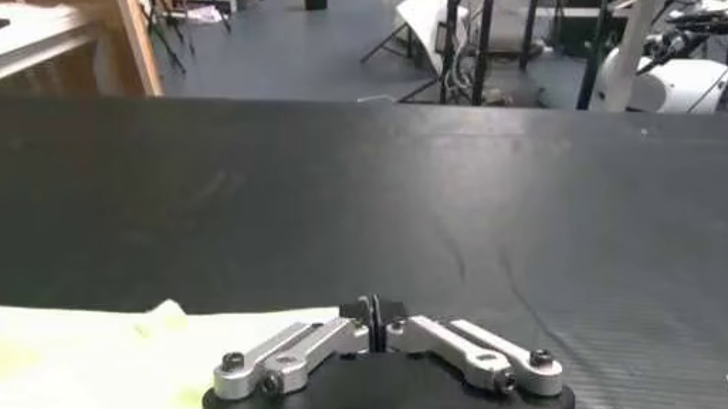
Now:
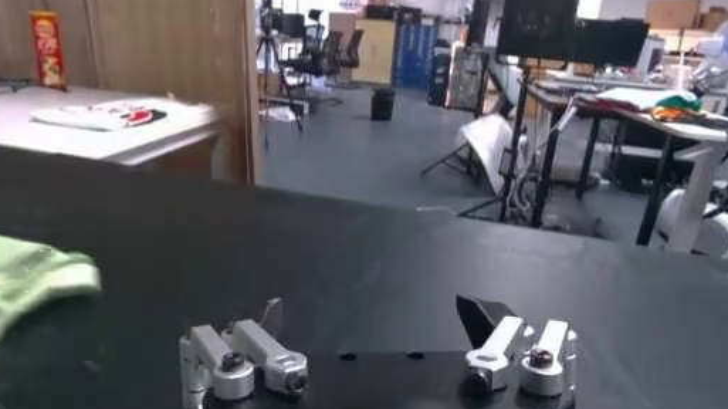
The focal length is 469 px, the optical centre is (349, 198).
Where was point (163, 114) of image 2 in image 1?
[5, 22]
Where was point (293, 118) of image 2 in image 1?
[219, 18]
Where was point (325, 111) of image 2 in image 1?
[255, 6]
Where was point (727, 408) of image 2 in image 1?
[614, 296]
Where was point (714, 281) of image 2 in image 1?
[623, 140]
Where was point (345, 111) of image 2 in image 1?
[277, 3]
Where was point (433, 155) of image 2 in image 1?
[372, 41]
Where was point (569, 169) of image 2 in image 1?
[512, 39]
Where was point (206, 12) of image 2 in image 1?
out of view
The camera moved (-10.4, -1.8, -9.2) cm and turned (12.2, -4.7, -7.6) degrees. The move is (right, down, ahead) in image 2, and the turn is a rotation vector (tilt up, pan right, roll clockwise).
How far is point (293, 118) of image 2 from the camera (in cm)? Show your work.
Match in image 1: (219, 18)
Lens distortion: small
Without the rotation = (219, 18) rotated by (-12.2, 4.7, 7.6) degrees = (282, 115)
Shift in x = 282 - 293 = -11 px
Pixels from centre = 282 - 349 = -67 px
Depth = (focal length * move right - pixels from centre * move ahead) / shift = (469 * (-10.4) - (-67) * (-9.2)) / (-11) = (-4877.6 - 616.4) / (-11) = -5494 / (-11) = 499.5 cm
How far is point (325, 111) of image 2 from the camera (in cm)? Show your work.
Match in image 1: (255, 6)
Lens distortion: small
Without the rotation = (255, 6) rotated by (-12.2, 4.7, 7.6) degrees = (317, 109)
Shift in x = 317 - 325 = -8 px, too small to triangulate
Depth ≈ 545.6 cm
